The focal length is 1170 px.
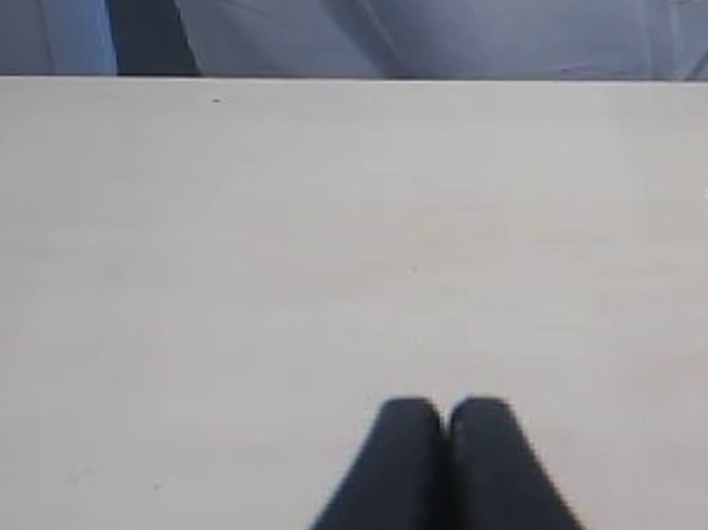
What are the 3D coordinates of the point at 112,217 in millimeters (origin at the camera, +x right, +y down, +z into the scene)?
(-115, -23, 572)

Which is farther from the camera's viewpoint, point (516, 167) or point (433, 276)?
point (516, 167)

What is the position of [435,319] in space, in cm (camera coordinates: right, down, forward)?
(3.4, 2.2, 48.4)

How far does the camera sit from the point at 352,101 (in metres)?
0.673

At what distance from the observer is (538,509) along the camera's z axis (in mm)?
93

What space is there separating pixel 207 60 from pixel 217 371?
1.943 feet

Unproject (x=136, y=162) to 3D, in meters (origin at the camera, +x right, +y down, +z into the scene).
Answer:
(-0.113, -0.054, 0.620)

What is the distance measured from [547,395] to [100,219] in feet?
0.802

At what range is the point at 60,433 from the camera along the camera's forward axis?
439mm

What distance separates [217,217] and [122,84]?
0.598 ft

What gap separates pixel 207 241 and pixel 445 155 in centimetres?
13.8

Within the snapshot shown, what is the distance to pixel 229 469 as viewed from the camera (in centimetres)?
41.7

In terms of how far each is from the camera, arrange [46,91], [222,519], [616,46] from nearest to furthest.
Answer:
1. [222,519]
2. [46,91]
3. [616,46]

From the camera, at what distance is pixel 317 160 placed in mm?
611

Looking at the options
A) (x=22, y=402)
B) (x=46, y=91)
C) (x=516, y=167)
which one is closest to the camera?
(x=22, y=402)

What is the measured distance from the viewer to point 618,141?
0.611 metres

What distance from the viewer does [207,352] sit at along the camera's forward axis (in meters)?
0.475

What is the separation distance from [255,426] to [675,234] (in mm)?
218

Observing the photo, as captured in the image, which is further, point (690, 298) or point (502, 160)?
point (502, 160)

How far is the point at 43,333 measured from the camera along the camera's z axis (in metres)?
0.493

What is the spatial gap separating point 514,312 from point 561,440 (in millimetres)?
81

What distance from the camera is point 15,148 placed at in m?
0.644

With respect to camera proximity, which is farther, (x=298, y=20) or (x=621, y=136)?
(x=298, y=20)
